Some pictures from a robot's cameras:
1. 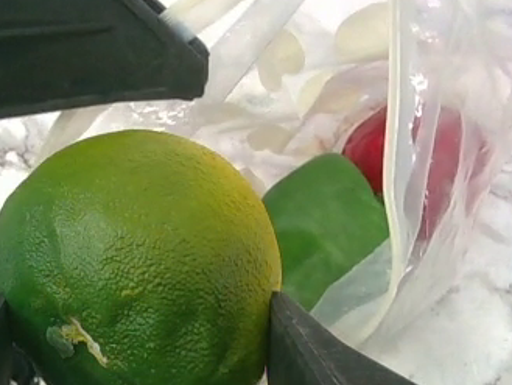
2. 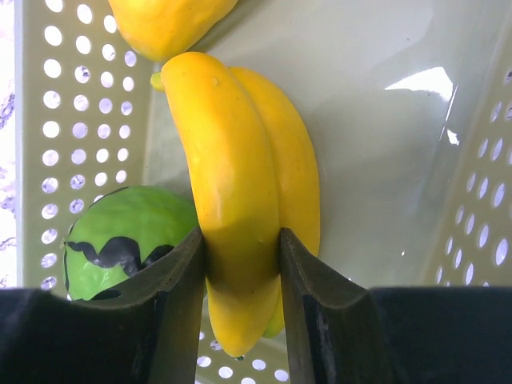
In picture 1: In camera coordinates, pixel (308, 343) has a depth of 0.111 m.
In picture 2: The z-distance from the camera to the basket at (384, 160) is 0.167 m.
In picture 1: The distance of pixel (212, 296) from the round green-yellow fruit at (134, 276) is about 0.017 m.
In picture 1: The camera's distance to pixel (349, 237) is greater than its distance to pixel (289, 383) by 0.139 m.
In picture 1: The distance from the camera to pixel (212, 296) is 0.125 m.
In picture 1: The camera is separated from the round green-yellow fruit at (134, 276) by 0.121 m.
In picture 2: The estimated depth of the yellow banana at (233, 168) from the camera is 0.119 m.
